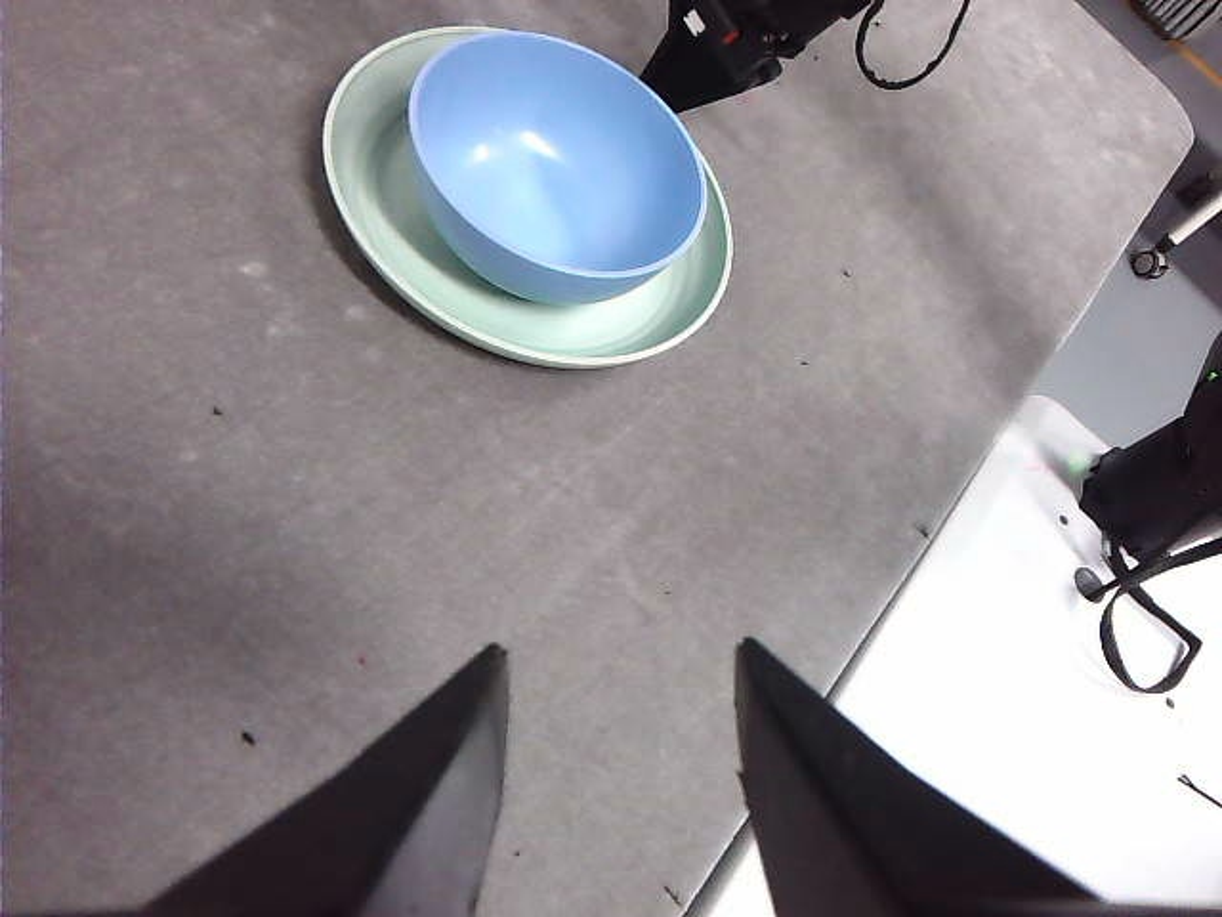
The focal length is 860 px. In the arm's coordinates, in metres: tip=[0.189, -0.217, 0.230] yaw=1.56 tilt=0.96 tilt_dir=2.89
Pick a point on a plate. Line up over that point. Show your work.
Plate: at (518, 325)
Going straight down, the gripper lands at: (427, 866)
Offset right in the picture ≈ 0.013 m
Offset up in the picture ≈ 0.225 m
Picture right, in the arm's axes = (cos(yaw), sin(yaw)) = (cos(1.56), sin(1.56)) = (0.011, 1.000)
Picture up, in the arm's axes = (-sin(yaw), cos(yaw)) = (-1.000, 0.011)
Move = offset right · picture right + offset up · picture up = 0.013 · (0.011, 1.000) + 0.225 · (-1.000, 0.011) = (-0.225, 0.015) m
Goal = tip + move = (0.189, -0.217) + (-0.225, 0.015) = (-0.036, -0.202) m
Length of the move = √((-0.225)² + 0.015²) = 0.225 m
Lined up to begin with (within 0.02 m)? 0.225 ≥ 0.02, so no
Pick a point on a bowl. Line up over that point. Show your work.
Bowl: at (556, 161)
Going straight down, the gripper lands at: (427, 866)
Offset right in the picture ≈ 0.024 m
Offset up in the picture ≈ 0.330 m
Picture right, in the arm's axes = (cos(yaw), sin(yaw)) = (cos(1.56), sin(1.56)) = (0.011, 1.000)
Picture up, in the arm's axes = (-sin(yaw), cos(yaw)) = (-1.000, 0.011)
Move = offset right · picture right + offset up · picture up = 0.024 · (0.011, 1.000) + 0.330 · (-1.000, 0.011) = (-0.330, 0.028) m
Goal = tip + move = (0.189, -0.217) + (-0.330, 0.028) = (-0.141, -0.189) m
Length of the move = √((-0.330)² + 0.028²) = 0.331 m
Lined up to begin with (within 0.02 m)? 0.331 ≥ 0.02, so no
